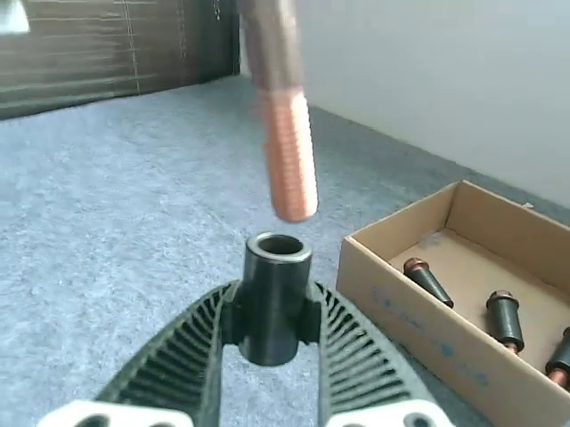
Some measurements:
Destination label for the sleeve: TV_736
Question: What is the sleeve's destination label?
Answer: The sleeve's destination label is TV_736.

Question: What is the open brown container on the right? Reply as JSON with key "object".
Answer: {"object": "cardboard box"}

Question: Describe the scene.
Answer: A gripper with ribbed black fingers holds a dark hollow cylinder upright above a mottled blue-grey surface, with a copper-coloured threaded rod just above its opening. To the right is an open cardboard box containing several dark cylindrical parts with copper-coloured ends. A pale wall is in the background.

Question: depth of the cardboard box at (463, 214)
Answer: 35.1 centimeters.

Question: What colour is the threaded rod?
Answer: Copper-orange

